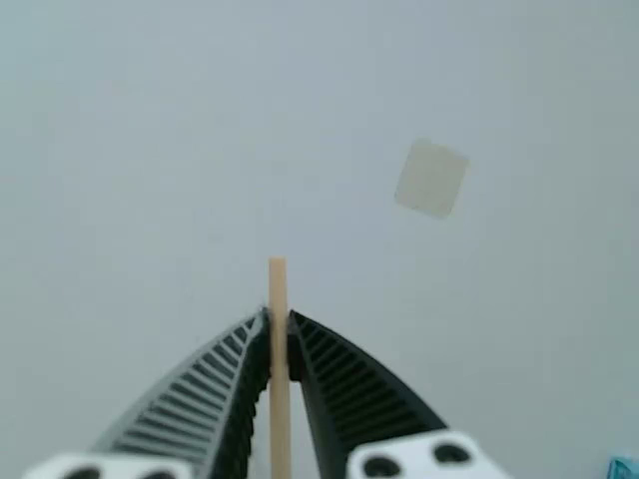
<question>What's the distance to the spot at pixel [14, 434] from the camera position, in centimetres? Number only.</question>
<answer>38.8</answer>
<question>Camera distance of the spot at pixel [349, 230], in centimetres? Number only.</question>
<answer>41.1</answer>
<question>What's the depth to the spot at pixel [50, 108], in centimetres? Number only.</question>
<answer>35.5</answer>
